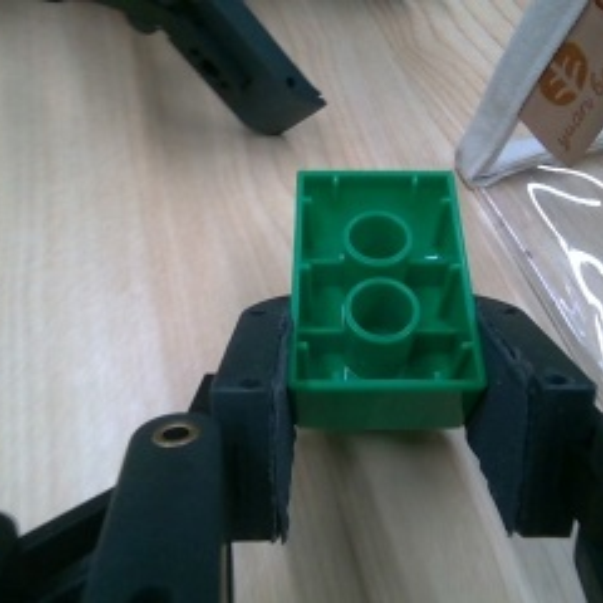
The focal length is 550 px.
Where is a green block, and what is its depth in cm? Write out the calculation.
Pixel: (355, 320)
Edge pixels: (386, 172), (386, 428)
Span in the image = 428 - 172 = 256 px
Real span ≈ 4.4 cm
Distance from the camera = focal length * real span / span in the image = 550 * 4.4 / 256 = 9.5 cm
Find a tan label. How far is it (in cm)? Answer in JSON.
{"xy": [601, 59], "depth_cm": 10.5}
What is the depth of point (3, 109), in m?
0.168
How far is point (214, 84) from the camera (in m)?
0.143
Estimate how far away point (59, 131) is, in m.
0.163
